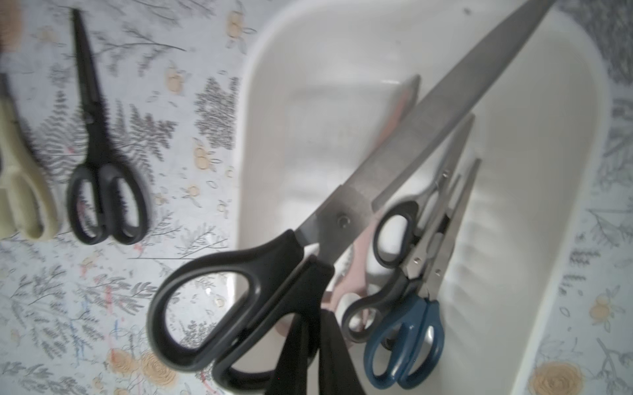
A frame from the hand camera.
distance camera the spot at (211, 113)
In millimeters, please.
177
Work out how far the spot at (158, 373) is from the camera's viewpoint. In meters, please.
0.223
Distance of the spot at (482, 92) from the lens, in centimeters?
8.3
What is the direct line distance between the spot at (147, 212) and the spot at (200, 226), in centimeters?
4.8
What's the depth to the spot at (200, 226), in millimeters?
193
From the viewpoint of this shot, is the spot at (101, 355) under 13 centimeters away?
No
